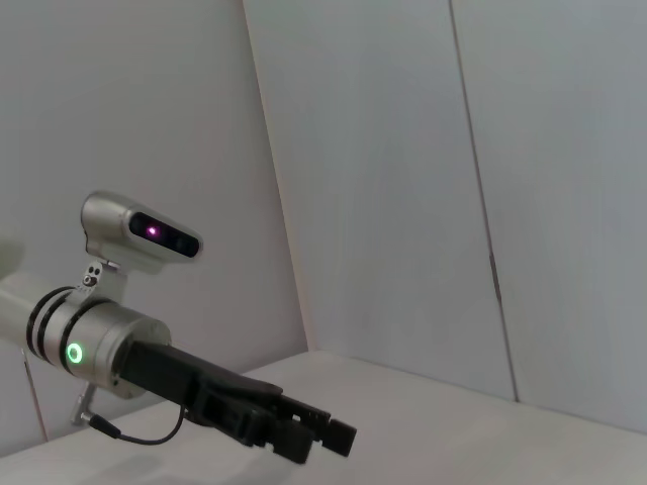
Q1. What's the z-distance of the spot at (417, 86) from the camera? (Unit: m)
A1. It's about 0.583 m away.

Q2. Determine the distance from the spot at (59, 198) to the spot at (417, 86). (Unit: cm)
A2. That's roughly 40.7 cm.

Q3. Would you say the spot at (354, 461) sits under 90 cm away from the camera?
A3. Yes

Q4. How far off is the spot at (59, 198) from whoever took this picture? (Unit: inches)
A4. Estimated at 26.9 in.

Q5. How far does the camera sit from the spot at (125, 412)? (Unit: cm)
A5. The camera is 70.2 cm from the spot at (125, 412).

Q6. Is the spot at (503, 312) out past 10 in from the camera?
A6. Yes

